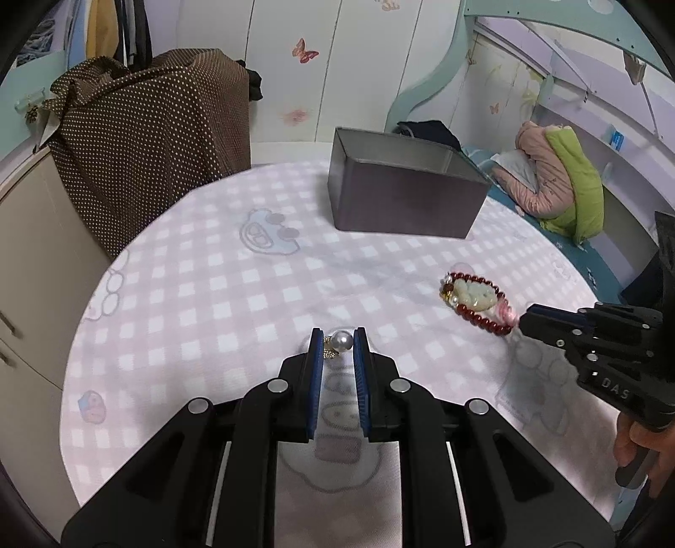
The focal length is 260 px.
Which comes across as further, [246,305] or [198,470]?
[246,305]

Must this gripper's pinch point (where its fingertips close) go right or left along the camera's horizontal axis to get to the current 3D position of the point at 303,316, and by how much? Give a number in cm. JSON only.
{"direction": "left", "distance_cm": 2.2}

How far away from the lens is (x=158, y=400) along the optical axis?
0.10 m

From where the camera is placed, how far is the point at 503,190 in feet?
3.84

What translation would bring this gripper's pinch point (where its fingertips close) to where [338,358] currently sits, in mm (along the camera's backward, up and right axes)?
(-15, -16, 1)

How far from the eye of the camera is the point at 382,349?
153 millimetres

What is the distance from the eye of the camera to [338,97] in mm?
1103

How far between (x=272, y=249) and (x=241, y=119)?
2.464ft

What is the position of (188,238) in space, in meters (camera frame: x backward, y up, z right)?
(-0.194, 0.028, -0.128)

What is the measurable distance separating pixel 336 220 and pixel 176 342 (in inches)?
6.32

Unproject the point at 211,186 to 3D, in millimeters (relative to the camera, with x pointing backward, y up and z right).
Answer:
(-251, 93, -139)

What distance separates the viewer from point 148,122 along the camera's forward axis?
0.38 m

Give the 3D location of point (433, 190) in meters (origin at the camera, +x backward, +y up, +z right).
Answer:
(-0.204, 0.069, 0.081)

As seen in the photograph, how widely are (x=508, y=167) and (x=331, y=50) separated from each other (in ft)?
3.60

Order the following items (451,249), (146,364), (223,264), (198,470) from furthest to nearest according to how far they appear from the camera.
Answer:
(451,249) → (223,264) → (146,364) → (198,470)

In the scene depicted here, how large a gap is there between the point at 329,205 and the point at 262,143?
113.8 centimetres

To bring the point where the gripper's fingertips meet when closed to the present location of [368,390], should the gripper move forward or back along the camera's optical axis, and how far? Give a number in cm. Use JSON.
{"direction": "back", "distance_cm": 5.1}

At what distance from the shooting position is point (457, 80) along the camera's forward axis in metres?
1.07

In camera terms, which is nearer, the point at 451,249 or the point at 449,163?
the point at 451,249

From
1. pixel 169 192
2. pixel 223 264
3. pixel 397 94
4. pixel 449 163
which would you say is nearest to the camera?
pixel 223 264

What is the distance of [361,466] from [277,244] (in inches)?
6.60

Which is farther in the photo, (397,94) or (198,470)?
(397,94)

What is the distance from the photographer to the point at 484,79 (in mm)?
1061

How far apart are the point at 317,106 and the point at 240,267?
125.2 cm

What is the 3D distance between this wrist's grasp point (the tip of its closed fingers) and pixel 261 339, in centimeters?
4.8

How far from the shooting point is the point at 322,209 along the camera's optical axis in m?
0.25

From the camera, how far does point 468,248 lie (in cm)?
24.2
